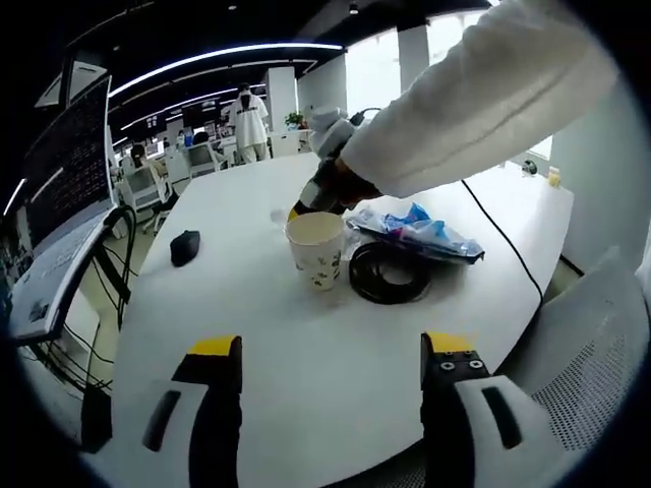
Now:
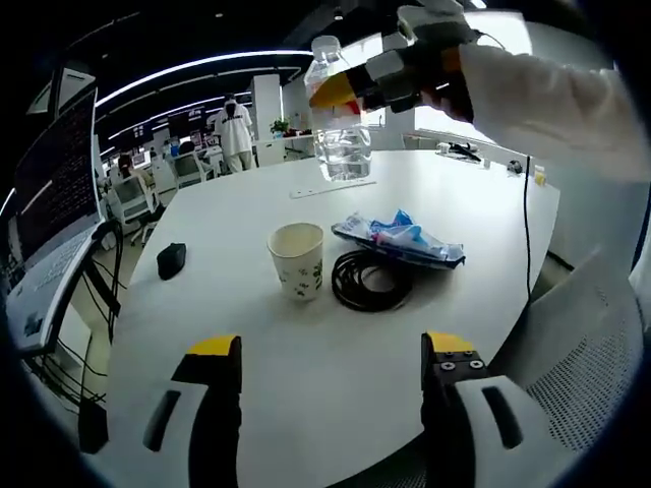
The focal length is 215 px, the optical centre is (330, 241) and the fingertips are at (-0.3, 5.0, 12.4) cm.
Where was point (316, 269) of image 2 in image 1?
[335, 259]
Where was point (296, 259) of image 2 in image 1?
[315, 248]
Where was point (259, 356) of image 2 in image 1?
[269, 347]
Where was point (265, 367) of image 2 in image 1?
[278, 358]
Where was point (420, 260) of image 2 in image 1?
[440, 255]
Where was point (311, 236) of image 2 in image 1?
[331, 225]
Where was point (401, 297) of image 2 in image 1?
[419, 290]
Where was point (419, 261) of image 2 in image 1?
[439, 256]
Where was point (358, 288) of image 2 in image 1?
[376, 279]
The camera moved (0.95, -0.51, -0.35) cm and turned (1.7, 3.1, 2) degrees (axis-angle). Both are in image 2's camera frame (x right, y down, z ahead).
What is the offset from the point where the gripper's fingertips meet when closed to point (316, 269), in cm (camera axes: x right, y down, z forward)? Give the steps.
Match in image 1: (335, 259)
Lens distortion: small
Corrected for the turn = (335, 259) rotated by (-1.7, -3.1, -2) degrees = (324, 265)
Shift in x = 324 - 316 = 8 px, too small to triangulate
Depth by eye ≈ 24.9 cm
Right of the camera = (x - centre x) · depth / focal length = (316 - 330) · 24.9 / 215 = -1.6 cm
Down from the camera = (y - centre y) · depth / focal length = (269 - 241) · 24.9 / 215 = 3.2 cm
Offset = (right, down, depth) - fingertips = (-1.6, 3.2, 24.9) - (-0.3, 5.0, 12.4) = (-1.3, -1.8, 12.5) cm
If I closed now, would that point be between the fingertips? no
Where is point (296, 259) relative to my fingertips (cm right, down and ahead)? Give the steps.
Match in image 1: (315, 248)
Lens distortion: small
Corrected for the turn = (315, 248) rotated by (-1.7, -3.1, -2) degrees = (304, 255)
Shift in x = 304 - 296 = 8 px, too small to triangulate
Depth by eye ≈ 22.1 cm
Right of the camera = (x - centre x) · depth / focal length = (296 - 330) · 22.1 / 215 = -3.5 cm
Down from the camera = (y - centre y) · depth / focal length = (259 - 241) · 22.1 / 215 = 1.9 cm
Offset = (right, down, depth) - fingertips = (-3.5, 1.9, 22.1) - (-0.3, 5.0, 12.4) = (-3.2, -3.1, 9.7) cm
If I closed now, would that point be between the fingertips? no
